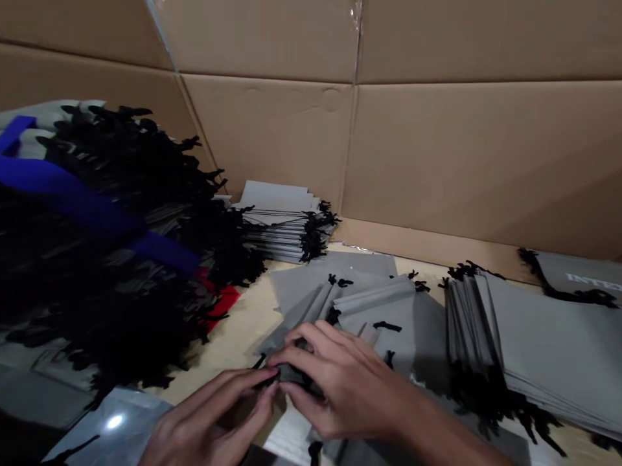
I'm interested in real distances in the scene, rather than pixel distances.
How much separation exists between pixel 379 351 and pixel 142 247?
13.98 inches

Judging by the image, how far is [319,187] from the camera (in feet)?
2.024

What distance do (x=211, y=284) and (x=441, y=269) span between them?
0.472 meters

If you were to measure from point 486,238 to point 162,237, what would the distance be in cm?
75.0

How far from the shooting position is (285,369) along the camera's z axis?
262mm

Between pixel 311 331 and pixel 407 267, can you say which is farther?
pixel 407 267

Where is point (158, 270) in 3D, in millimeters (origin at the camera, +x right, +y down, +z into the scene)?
(-182, 60, 263)

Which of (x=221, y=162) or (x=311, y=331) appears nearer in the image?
(x=311, y=331)

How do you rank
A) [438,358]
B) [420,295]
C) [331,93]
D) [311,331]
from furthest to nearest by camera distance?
[331,93]
[420,295]
[438,358]
[311,331]

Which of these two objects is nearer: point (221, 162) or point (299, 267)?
point (299, 267)

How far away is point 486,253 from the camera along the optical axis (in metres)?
0.492

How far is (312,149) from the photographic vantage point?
53.0 centimetres

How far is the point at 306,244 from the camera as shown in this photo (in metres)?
0.455

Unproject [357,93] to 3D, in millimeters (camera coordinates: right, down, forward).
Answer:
(102, -412, 439)

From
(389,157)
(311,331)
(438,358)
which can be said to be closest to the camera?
(311,331)

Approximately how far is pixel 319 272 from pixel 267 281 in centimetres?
11.0

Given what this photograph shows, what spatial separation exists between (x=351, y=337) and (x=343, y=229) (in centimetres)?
40.3

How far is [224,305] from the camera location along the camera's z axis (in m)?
0.378

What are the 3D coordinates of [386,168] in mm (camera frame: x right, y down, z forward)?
(210, -240, 546)

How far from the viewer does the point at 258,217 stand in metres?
0.449

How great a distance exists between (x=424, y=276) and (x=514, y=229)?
0.355 meters

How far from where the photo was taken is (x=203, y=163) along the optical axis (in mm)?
532

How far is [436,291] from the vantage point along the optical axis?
0.390 meters
